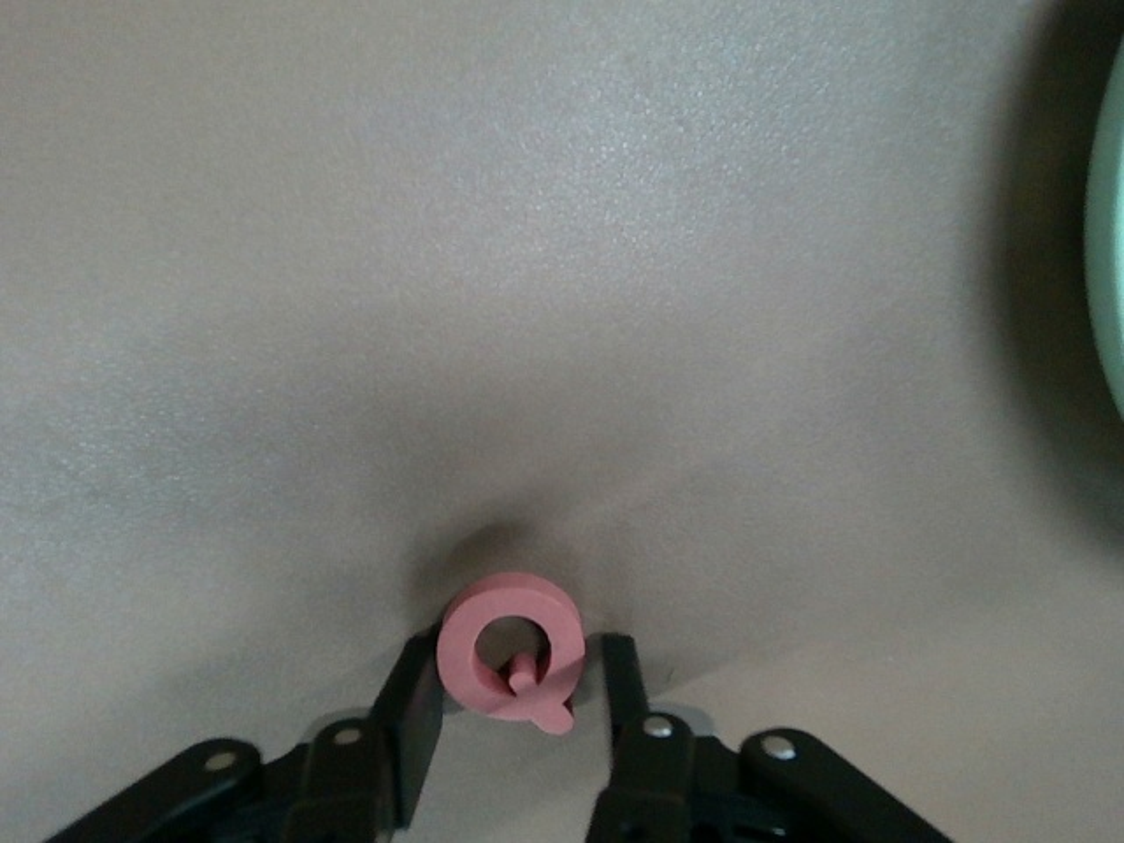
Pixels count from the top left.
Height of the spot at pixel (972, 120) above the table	0.000 m
